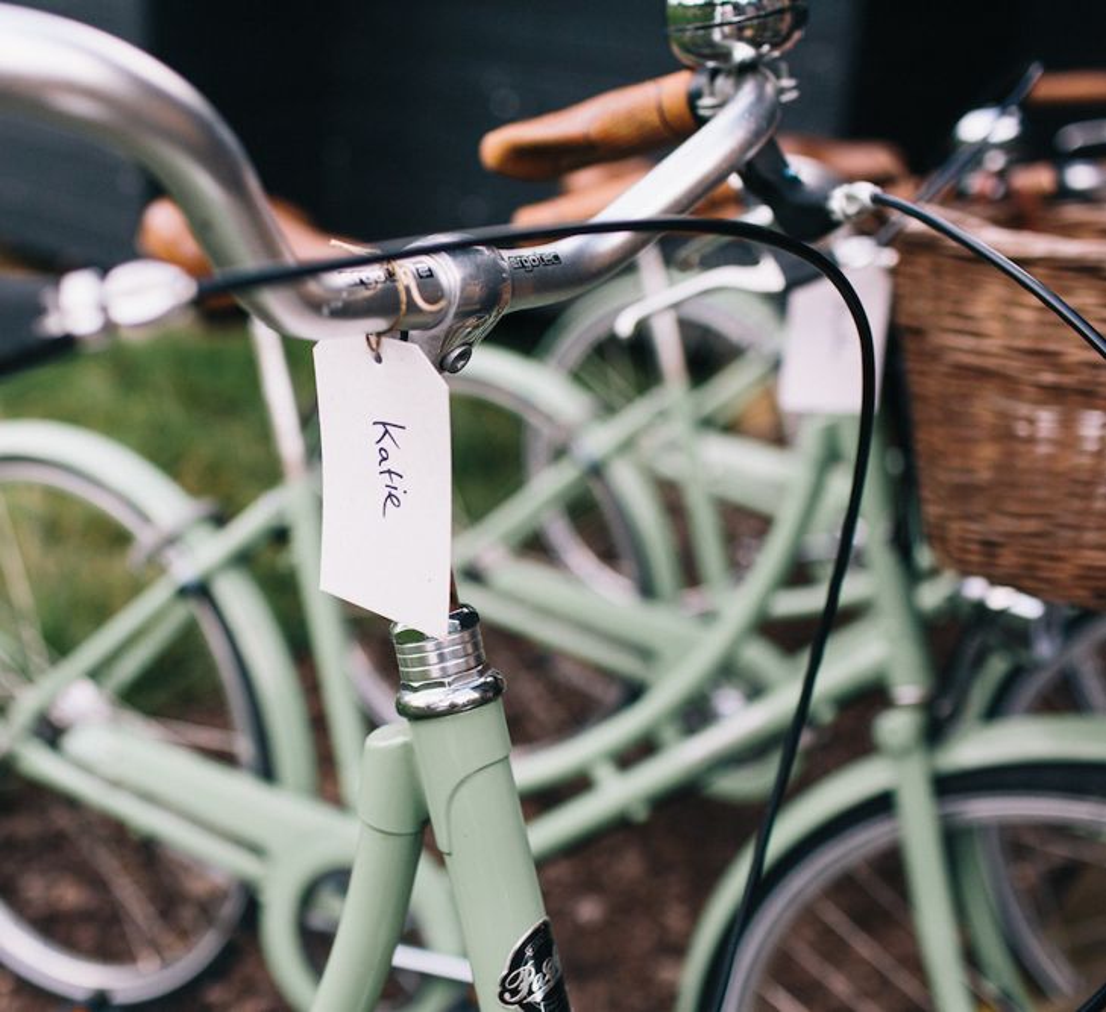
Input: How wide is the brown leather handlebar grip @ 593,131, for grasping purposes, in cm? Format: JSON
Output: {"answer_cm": 3.0}
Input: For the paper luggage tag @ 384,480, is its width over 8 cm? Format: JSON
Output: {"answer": false}
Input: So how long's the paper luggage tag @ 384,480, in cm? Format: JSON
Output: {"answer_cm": 11.9}
